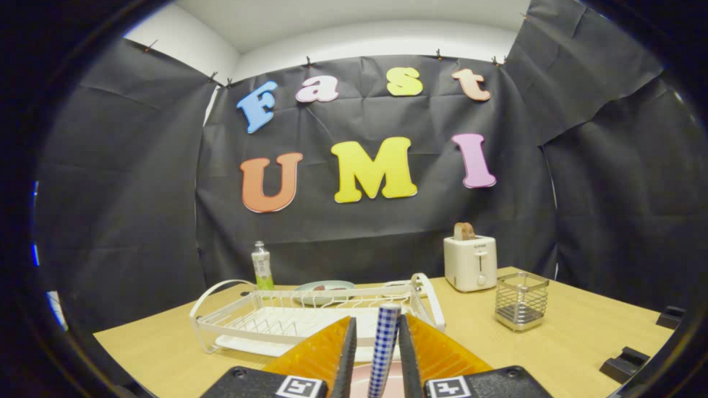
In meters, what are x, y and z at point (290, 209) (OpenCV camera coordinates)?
(-0.277, 0.045, 0.988)

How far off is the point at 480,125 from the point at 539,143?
1.156 feet

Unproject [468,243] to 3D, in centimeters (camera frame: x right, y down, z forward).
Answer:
(31.0, 13.3, 57.0)

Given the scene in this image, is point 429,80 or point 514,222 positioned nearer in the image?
point 514,222

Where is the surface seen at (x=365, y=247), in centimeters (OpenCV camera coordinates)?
(4.5, 22.4, 92.5)

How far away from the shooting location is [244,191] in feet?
3.344

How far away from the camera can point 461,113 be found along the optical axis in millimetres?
1016

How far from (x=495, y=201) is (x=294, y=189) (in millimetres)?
893

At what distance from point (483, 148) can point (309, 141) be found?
2.660 feet

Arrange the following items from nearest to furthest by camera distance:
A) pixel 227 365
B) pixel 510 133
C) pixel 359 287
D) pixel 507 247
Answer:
1. pixel 227 365
2. pixel 359 287
3. pixel 507 247
4. pixel 510 133

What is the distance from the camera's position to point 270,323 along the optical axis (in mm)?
410

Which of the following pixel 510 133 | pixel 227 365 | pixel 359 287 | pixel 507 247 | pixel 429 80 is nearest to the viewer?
pixel 227 365

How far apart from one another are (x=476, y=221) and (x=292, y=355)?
98.7cm

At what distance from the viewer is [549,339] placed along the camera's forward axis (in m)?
0.191

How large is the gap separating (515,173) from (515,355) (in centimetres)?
98.3

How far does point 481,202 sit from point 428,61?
102.1 cm

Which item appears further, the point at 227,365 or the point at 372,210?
the point at 372,210

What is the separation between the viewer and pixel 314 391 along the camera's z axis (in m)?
0.050

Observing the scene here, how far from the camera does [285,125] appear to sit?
1084 mm

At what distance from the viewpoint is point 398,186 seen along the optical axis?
969 millimetres

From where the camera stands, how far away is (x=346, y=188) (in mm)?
990

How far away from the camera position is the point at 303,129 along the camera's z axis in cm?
106.8
